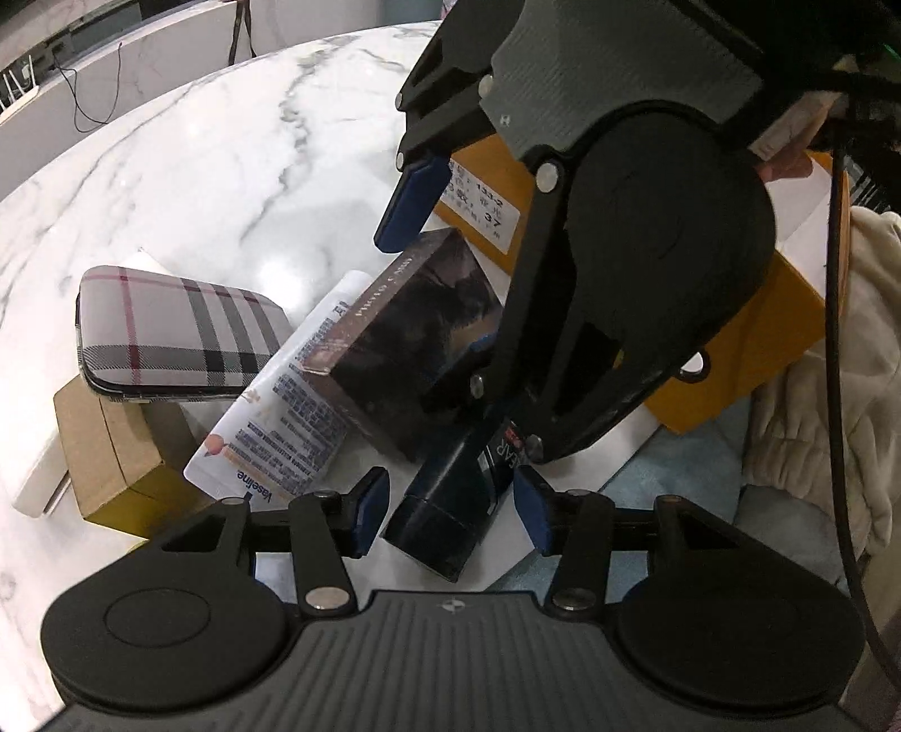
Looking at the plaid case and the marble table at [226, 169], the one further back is the marble table.
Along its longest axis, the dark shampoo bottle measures 2.3 in.
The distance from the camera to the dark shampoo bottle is 5.4 in.
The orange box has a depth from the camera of 4.9 in.
